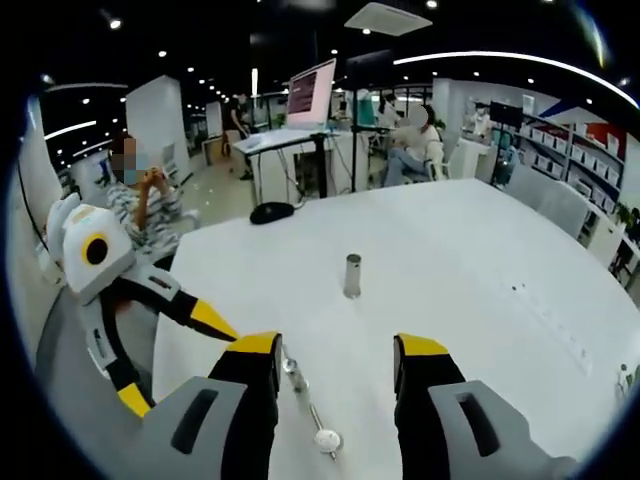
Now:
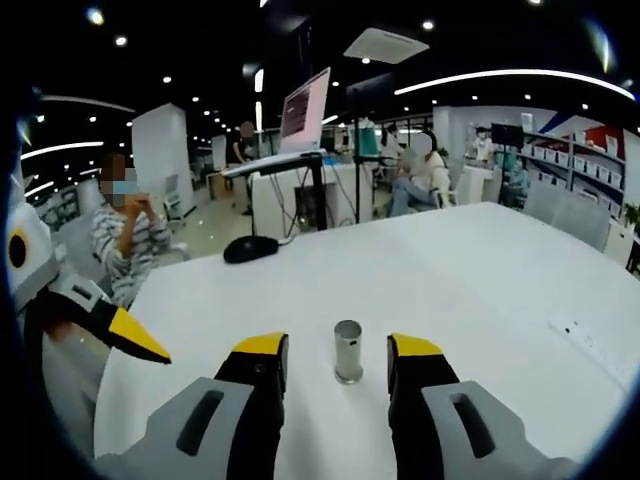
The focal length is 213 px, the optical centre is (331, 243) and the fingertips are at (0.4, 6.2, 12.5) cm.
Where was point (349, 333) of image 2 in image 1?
[355, 261]
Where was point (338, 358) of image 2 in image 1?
[346, 280]
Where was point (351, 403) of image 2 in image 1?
[354, 309]
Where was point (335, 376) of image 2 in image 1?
[343, 294]
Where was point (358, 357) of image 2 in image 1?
[359, 279]
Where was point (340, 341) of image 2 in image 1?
[349, 265]
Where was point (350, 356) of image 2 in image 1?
[354, 275]
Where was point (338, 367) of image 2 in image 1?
[346, 287]
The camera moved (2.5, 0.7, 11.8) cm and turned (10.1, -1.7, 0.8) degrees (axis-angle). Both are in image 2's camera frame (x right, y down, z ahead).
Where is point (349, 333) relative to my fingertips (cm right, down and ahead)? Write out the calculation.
Match in image 1: (355, 261)
Lens distortion: too large to triangulate
Depth ≈ 13.4 cm
Right of the camera ≈ 1.2 cm
Down from the camera ≈ 6.1 cm
From the fingertips = (right, down, depth) - fingertips = (1.2, 6.1, 13.4) - (0.4, 6.2, 12.5) = (0.8, -0.1, 0.9) cm
Between the fingers? maybe
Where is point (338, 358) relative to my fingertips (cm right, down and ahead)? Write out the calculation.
Match in image 1: (346, 280)
Lens distortion: too large to triangulate
Depth ≈ 14.6 cm
Right of the camera ≈ 0.6 cm
Down from the camera ≈ 8.8 cm
From the fingertips = (right, down, depth) - fingertips = (0.6, 8.8, 14.6) - (0.4, 6.2, 12.5) = (0.2, 2.6, 2.1) cm
Between the fingers? no
